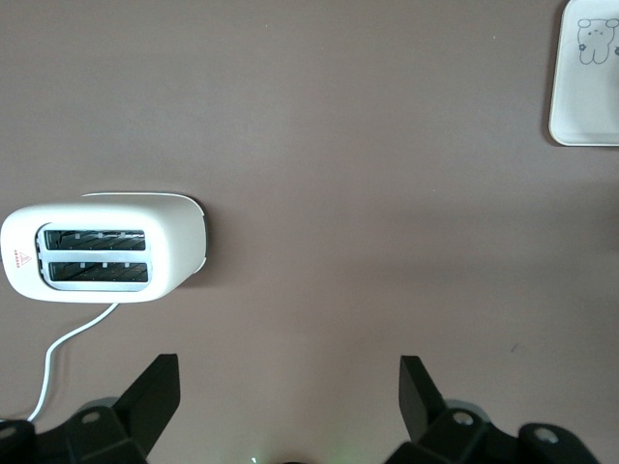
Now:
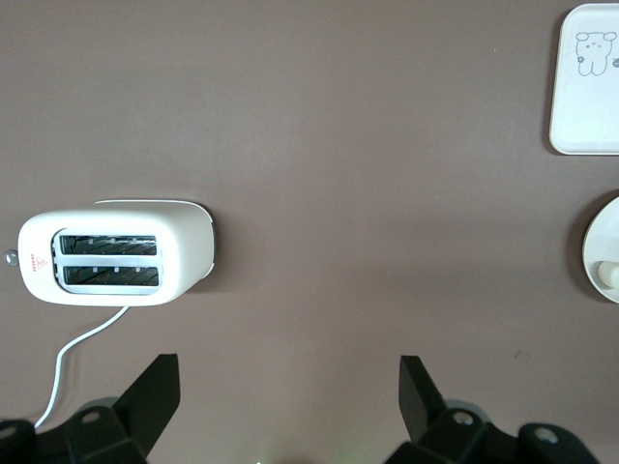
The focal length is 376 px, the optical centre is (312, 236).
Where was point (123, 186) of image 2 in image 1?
[111, 178]
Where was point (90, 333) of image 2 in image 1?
[79, 329]
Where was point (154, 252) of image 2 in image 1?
[143, 247]
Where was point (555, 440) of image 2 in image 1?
on the gripper
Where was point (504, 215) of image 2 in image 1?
[502, 207]
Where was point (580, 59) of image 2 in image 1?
[582, 47]
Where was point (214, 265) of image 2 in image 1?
[206, 259]
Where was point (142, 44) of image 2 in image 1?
[129, 30]
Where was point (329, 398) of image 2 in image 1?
[324, 394]
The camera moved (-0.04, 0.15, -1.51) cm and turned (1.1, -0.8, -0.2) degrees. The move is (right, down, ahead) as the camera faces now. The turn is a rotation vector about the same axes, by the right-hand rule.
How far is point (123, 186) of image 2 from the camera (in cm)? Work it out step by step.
Match in image 1: (111, 178)
Lens distortion: small
With the camera's turn undone = (111, 178) rotated by (-1.1, 0.8, 0.2) degrees = (118, 185)
Disparity in x = 118 - 123 = -5 px, too small to triangulate
Estimated depth ≈ 63.5 cm
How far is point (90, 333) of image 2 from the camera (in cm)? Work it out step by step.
Match in image 1: (79, 329)
Lens distortion: small
With the camera's turn undone = (79, 329) rotated by (-1.1, 0.8, 0.2) degrees = (85, 335)
Disparity in x = 85 - 90 = -5 px, too small to triangulate
Estimated depth ≈ 67.6 cm
